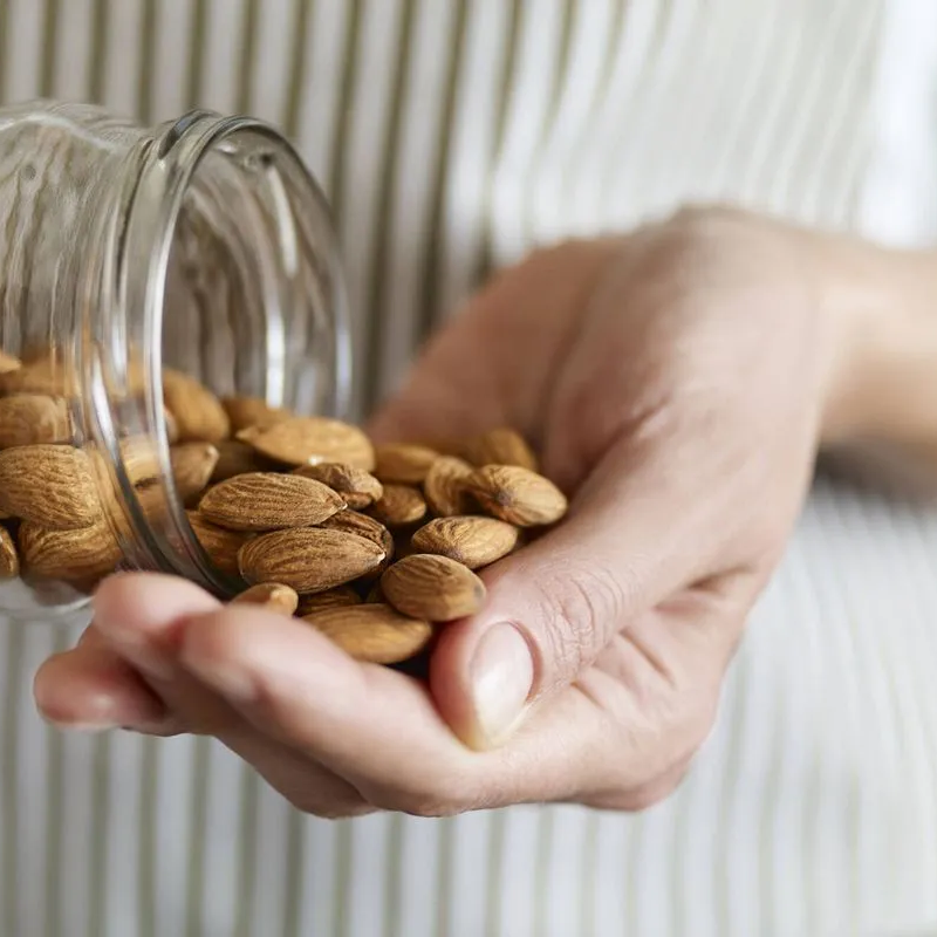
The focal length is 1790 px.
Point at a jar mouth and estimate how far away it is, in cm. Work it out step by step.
Pixel: (269, 280)
Endpoints: (193, 579), (248, 120)
Span in pixels = √((248 - 193)² + (579 - 120)²) = 462 px
Physical span ≈ 7.7 cm
Depth = focal length · physical span / span in pixels = 1790 · 7.7 / 462 = 29.8 cm
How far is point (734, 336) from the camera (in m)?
0.280
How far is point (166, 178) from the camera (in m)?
0.238
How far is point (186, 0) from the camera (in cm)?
34.6
